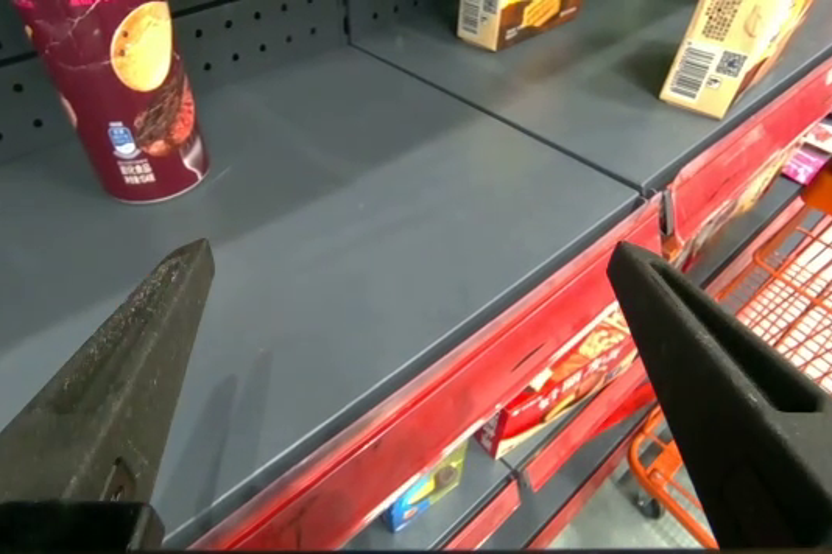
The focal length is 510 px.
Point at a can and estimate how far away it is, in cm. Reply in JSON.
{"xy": [102, 39], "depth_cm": 24.4}
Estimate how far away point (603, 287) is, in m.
0.300
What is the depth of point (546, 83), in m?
0.412
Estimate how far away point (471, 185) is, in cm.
32.8
